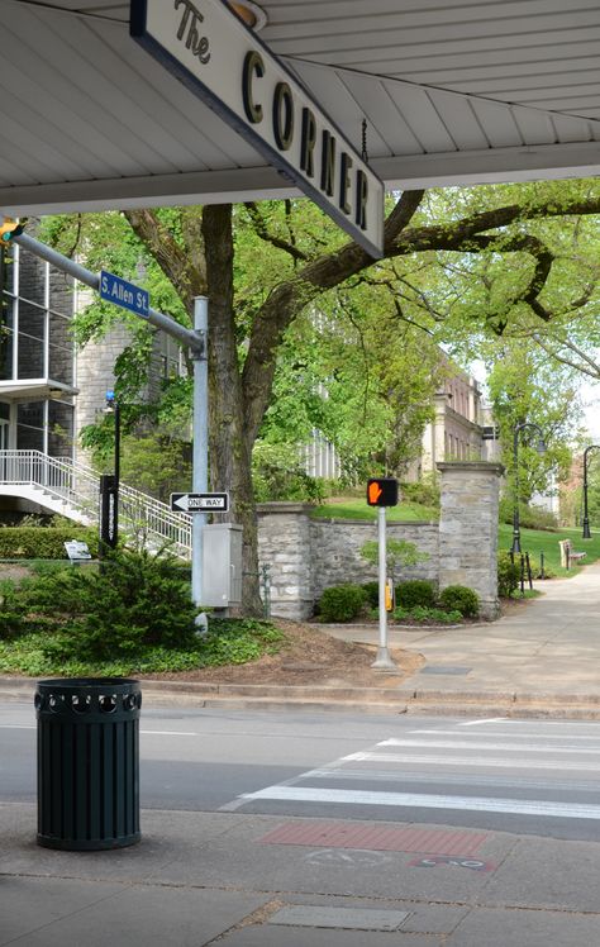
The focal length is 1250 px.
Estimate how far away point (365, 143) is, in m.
6.90
